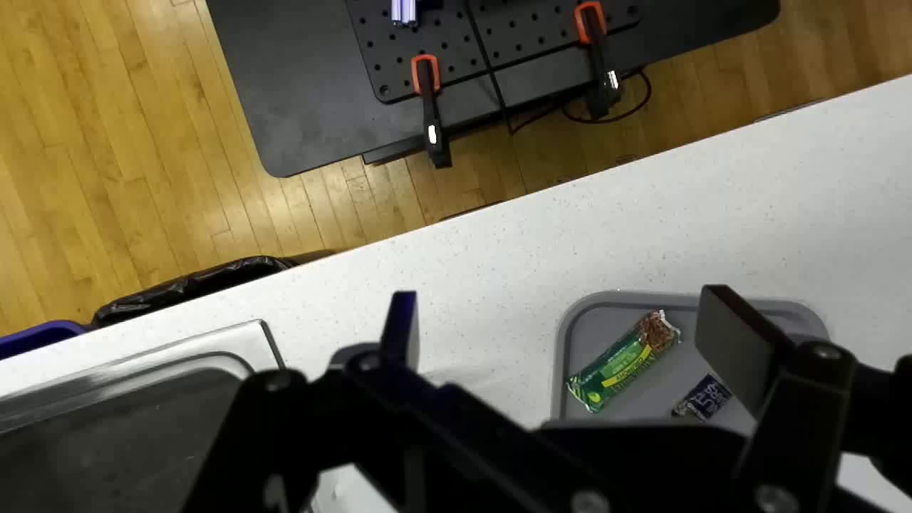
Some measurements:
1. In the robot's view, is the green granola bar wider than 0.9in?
Yes.
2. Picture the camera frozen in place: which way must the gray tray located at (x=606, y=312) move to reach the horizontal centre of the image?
Left.
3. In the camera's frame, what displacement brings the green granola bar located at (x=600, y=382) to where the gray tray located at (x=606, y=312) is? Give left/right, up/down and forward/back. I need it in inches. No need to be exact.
Right by 0in, up by 3in, forward by 1in.
